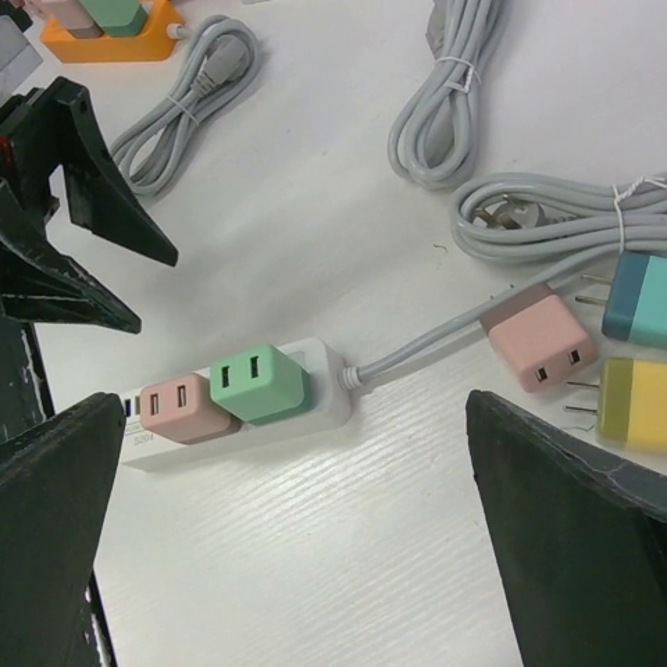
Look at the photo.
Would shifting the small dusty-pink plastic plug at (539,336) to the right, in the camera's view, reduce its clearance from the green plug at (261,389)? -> no
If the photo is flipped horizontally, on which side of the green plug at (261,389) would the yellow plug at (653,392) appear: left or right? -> left
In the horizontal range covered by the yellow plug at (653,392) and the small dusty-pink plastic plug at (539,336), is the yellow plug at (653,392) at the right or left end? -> right
